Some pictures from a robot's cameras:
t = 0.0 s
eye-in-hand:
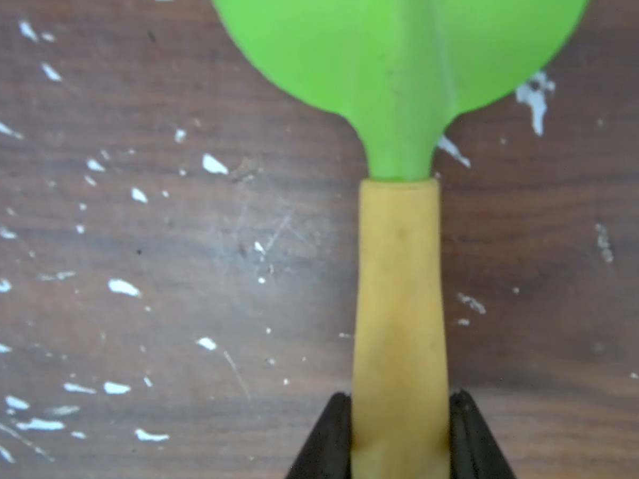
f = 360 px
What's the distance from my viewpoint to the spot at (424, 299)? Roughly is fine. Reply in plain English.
I'd say 0.07 m.
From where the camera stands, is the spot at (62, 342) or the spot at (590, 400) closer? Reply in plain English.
The spot at (590, 400) is the nearer one.
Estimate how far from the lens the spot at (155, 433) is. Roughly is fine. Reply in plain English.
Estimated at 0.14 m.
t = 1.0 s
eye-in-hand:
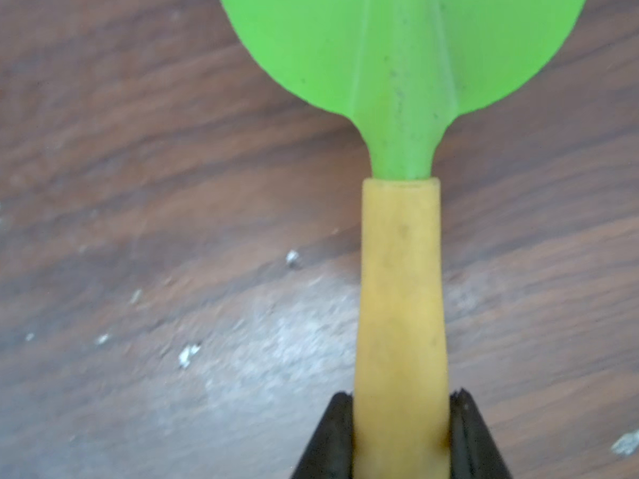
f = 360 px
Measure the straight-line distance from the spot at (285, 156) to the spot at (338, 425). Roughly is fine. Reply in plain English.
Around 0.07 m, point to point.
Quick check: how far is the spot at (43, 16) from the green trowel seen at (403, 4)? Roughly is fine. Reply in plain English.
0.10 m
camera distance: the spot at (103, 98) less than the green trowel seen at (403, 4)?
Nope
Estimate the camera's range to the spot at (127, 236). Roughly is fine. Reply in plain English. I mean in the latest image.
Roughly 0.13 m from the viewpoint.
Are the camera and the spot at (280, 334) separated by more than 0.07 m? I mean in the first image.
Yep
